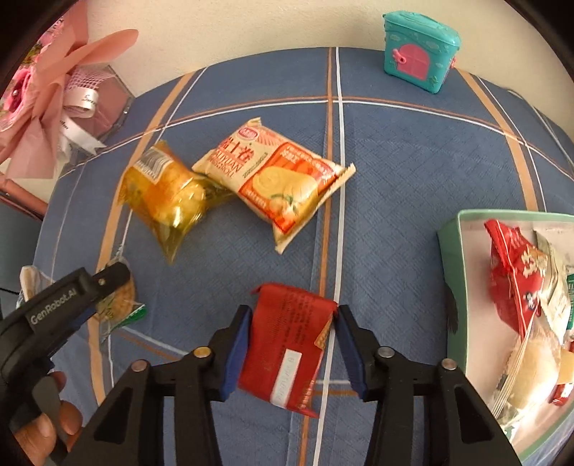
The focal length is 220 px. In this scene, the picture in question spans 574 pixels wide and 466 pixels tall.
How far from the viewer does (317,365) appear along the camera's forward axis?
10.2 cm

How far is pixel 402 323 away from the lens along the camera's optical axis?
4.65 inches

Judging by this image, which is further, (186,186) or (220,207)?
(220,207)

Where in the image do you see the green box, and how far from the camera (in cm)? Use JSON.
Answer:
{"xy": [448, 258], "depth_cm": 11.2}

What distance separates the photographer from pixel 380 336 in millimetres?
118

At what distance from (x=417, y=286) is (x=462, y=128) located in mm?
168

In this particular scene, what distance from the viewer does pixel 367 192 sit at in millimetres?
141

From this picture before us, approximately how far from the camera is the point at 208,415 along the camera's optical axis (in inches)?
1.92

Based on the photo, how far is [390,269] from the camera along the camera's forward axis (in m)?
0.127

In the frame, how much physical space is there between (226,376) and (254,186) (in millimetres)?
102

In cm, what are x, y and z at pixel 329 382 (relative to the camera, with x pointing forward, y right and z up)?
(11.7, 2.3, -8.0)

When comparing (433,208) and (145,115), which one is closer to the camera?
(433,208)

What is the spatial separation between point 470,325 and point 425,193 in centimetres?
9.8

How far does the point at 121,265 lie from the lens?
14.2cm

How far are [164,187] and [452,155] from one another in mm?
224

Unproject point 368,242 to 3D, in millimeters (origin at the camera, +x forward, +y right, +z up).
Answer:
(133, 49, 6)

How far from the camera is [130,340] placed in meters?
0.145

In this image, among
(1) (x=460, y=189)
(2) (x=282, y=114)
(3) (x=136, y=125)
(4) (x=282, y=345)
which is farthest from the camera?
(3) (x=136, y=125)
